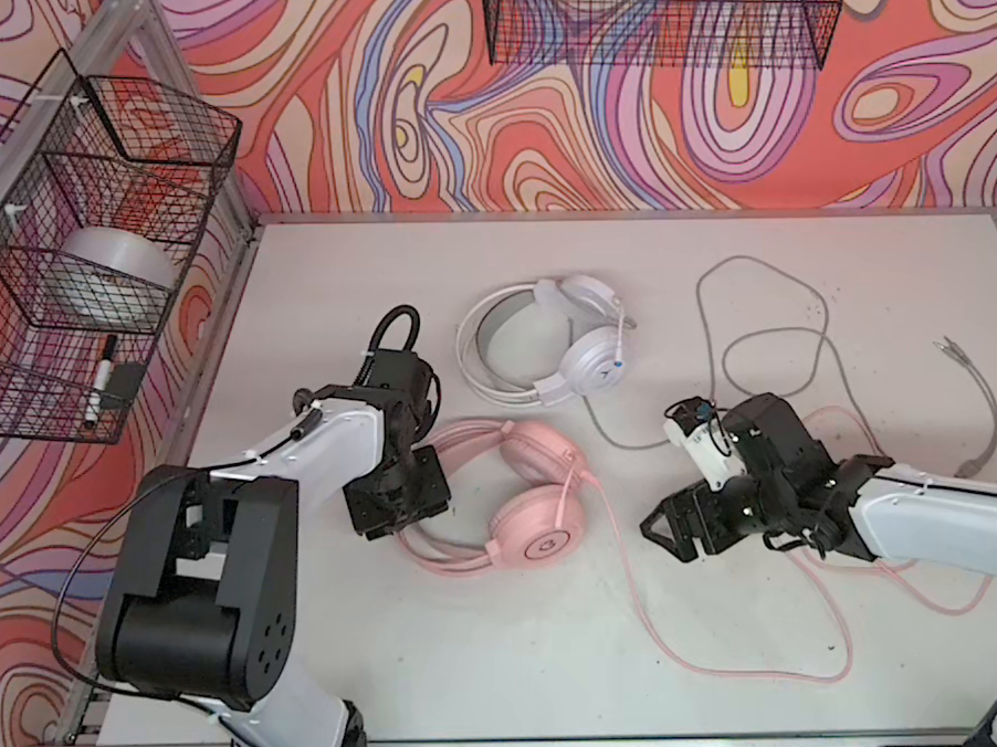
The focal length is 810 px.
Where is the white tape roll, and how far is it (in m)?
(98, 277), 0.711 m
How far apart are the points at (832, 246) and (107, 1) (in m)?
1.02
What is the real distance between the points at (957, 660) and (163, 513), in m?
0.76
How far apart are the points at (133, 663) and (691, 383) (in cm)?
71.1
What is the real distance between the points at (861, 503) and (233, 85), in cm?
94.5
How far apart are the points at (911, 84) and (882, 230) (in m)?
0.23
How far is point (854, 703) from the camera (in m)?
0.80
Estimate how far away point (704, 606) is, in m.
0.86
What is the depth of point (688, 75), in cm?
111.4
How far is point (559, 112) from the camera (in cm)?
115.1
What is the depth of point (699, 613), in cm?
85.9
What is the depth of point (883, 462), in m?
0.67
